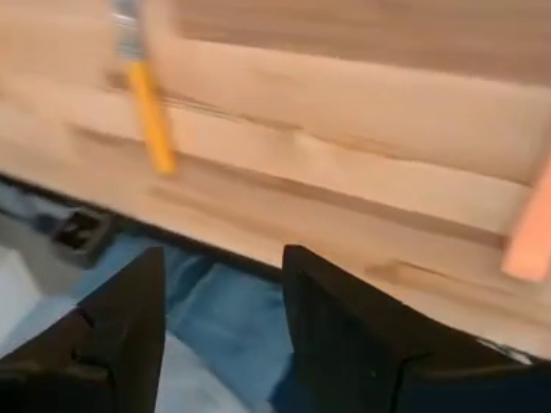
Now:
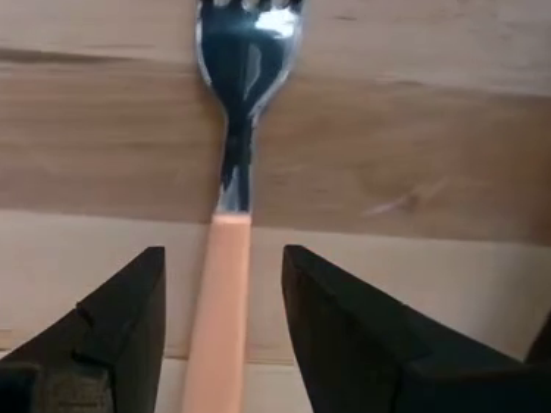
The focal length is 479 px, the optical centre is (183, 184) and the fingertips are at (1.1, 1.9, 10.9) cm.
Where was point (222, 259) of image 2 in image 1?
out of view
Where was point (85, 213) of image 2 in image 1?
[483, 78]
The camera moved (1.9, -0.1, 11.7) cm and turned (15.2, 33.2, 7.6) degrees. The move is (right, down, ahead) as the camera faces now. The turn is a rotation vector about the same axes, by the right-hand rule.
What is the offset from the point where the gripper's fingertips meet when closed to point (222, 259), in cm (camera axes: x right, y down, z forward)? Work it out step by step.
Same point in image 1: out of view, so can't triangulate
Depth ≈ 14.0 cm
Right of the camera = (x - centre x) × depth / focal length = (222 - 183) × 14.0 / 479 = 1.1 cm
Down from the camera = (y - centre y) × depth / focal length = (259 - 184) × 14.0 / 479 = 2.2 cm
Offset = (right, down, depth) - fingertips = (1.1, 2.2, 14.0) - (1.1, 1.9, 10.9) = (0.0, 0.3, 3.1) cm
Is that point where the fingertips would close? no
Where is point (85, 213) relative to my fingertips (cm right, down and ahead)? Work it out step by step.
Same point in image 1: (483, 78)
Lens distortion: small
Corrected for the turn = (483, 78) rotated by (-15.2, -33.2, -7.6) degrees = (164, 200)
Parallax in x = 164 - 85 = 79 px
Pixels from centre = 164 - 183 = -19 px
Depth = (focal length × move right - pixels from centre × move ahead) / parallax = (479 × 1.9 - (-19) × 11.7) / 79 = (910.1 - (-222.3)) / 79 = 1132.4 / 79 = 14.3 cm
Right of the camera = (x - centre x) × depth / focal length = (85 - 183) × 14.3 / 479 = -2.9 cm
Down from the camera = (y - centre y) × depth / focal length = (213 - 184) × 14.3 / 479 = 0.9 cm
Offset = (right, down, depth) - fingertips = (-2.9, 0.9, 14.3) - (1.1, 1.9, 10.9) = (-4.0, -1.0, 3.4) cm
Is that point where the fingertips would close? no
